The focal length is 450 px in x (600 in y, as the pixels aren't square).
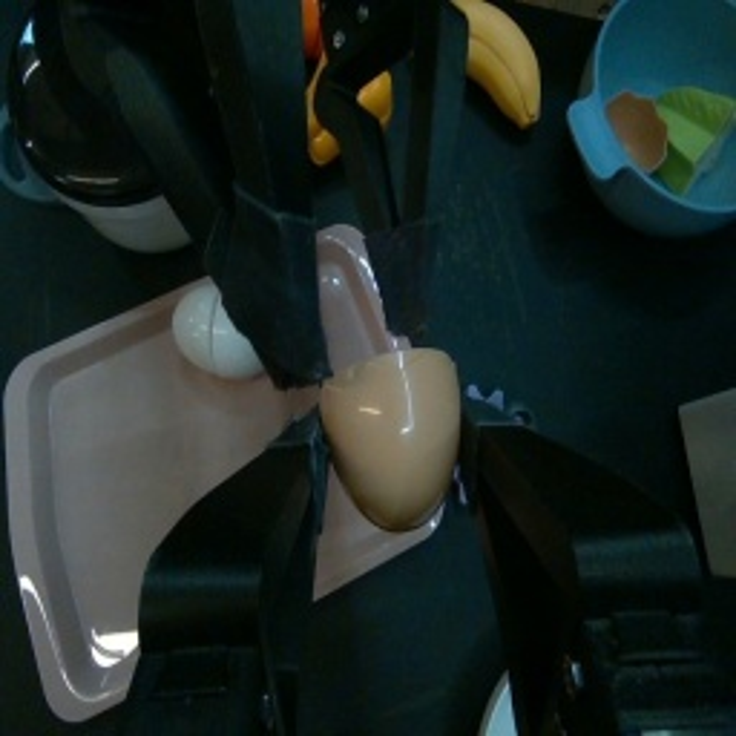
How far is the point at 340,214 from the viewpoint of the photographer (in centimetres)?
31.4

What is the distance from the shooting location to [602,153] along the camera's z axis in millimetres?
283

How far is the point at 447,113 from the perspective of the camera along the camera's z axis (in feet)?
0.364

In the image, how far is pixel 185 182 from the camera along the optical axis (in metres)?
0.093

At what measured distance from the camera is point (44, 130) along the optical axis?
225 mm

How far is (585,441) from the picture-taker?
0.285 meters

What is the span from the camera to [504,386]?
290 mm

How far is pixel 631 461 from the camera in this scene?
0.926 feet

